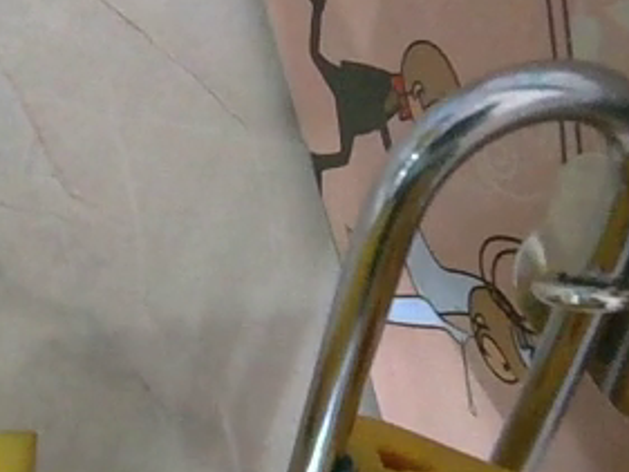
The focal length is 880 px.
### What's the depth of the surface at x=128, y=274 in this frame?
Somewhere near 12.1 centimetres.

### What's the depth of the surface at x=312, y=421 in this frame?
Somewhere near 7.8 centimetres.

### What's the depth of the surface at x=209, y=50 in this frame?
Somewhere near 12.8 centimetres.

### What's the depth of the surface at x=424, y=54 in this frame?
Somewhere near 9.3 centimetres.

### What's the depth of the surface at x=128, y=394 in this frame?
Somewhere near 12.0 centimetres.

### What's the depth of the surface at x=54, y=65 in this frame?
Somewhere near 11.7 centimetres.

